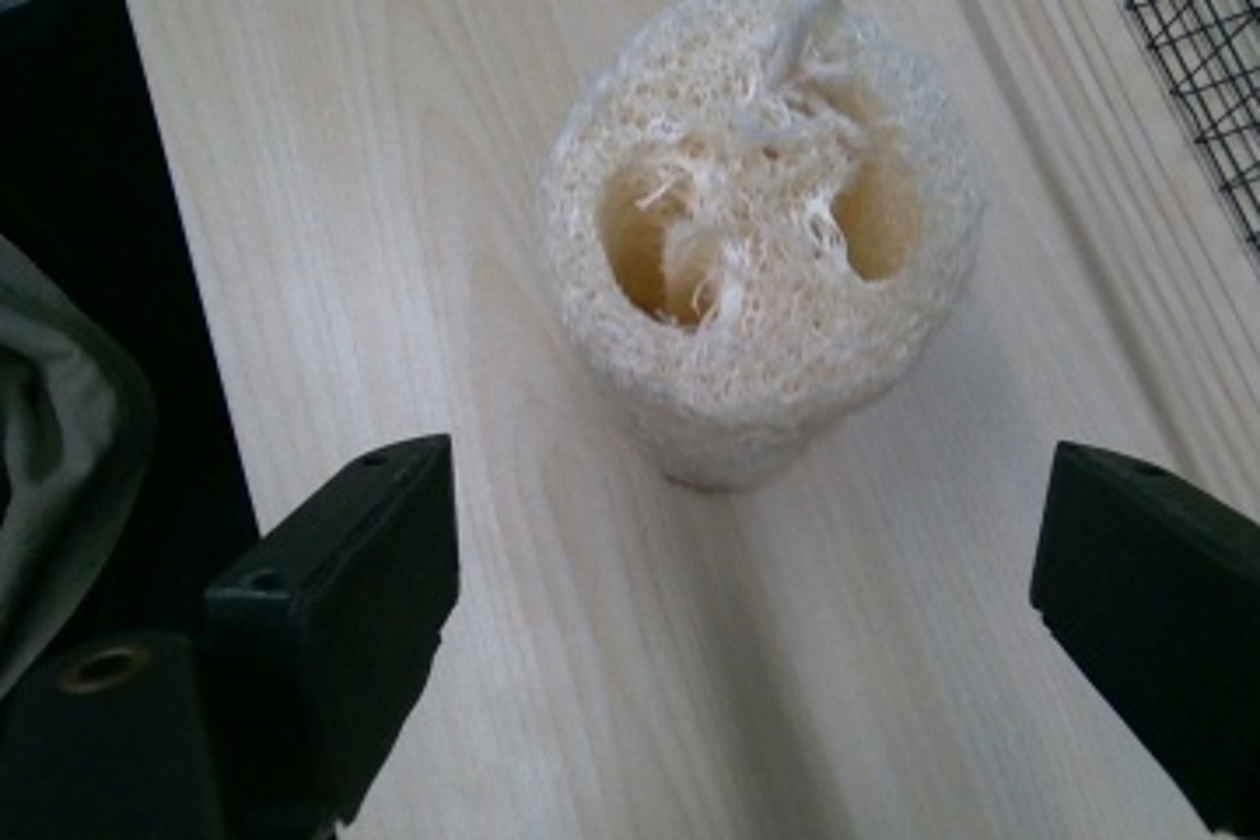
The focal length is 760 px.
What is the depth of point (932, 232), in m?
0.103
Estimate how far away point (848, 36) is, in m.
0.103
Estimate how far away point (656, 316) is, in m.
0.110
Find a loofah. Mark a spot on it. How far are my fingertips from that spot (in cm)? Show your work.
Where the fingertips would meet: at (731, 464), depth ≈ 11.2 cm
Loofah: at (761, 194), depth ≈ 10.4 cm
Ahead = object depth - fingertip depth = 10.4 - 11.2 = -0.8 cm
Right of the fingertips ≈ 0.4 cm
Down from the fingertips ≈ -3.7 cm
Total distance = sqrt(ahead^2 + right^2 + down^2) = sqrt((-0.8)^2 + 0.4^2 + (-3.7)^2) = 3.8 cm
